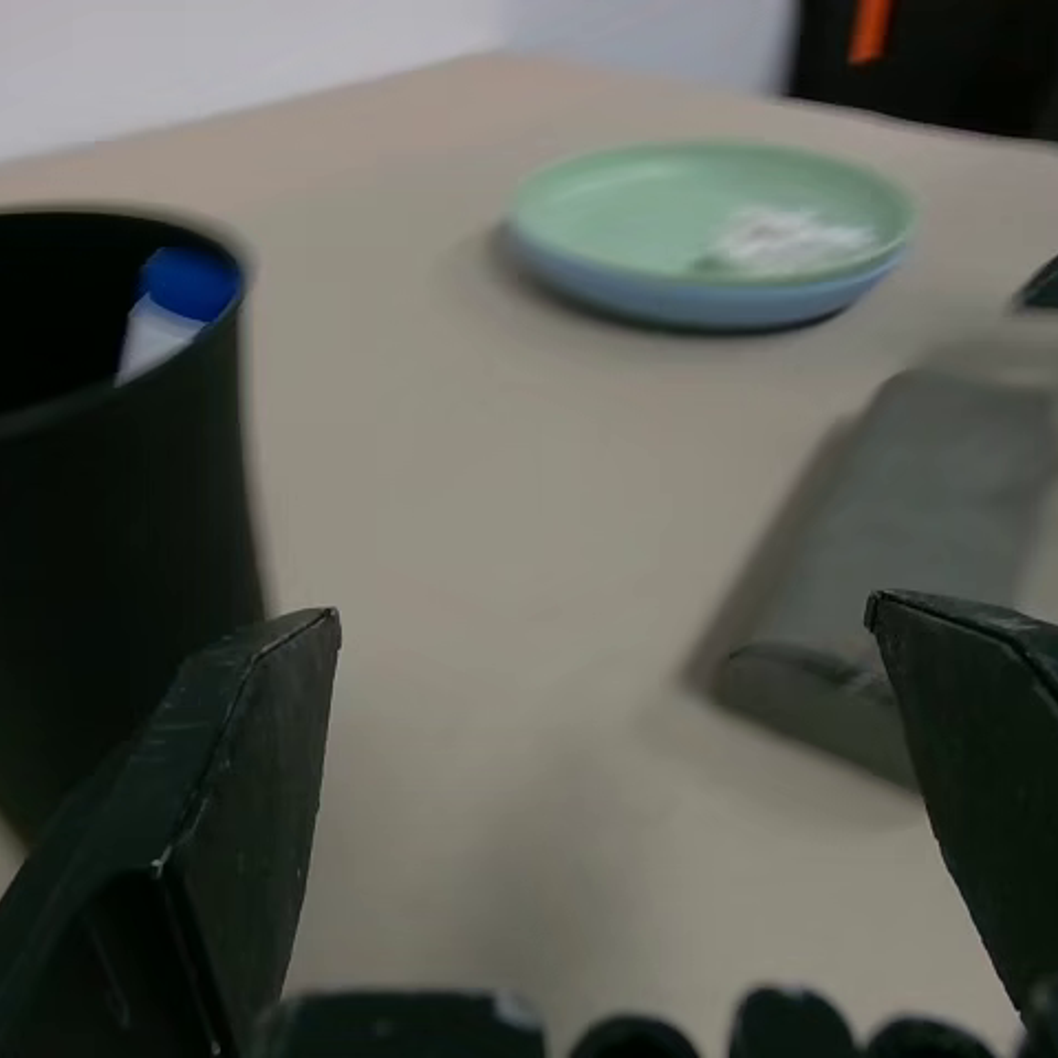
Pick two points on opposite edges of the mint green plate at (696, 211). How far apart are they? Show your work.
True size ≈ 18.4 cm
Opposite edges: (512, 204), (913, 220)
Size in pixels = √((913 - 512)² + (220 - 204)²) = 401 px
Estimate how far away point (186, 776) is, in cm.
6.4
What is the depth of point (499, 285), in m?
0.403
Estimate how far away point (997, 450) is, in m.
0.253
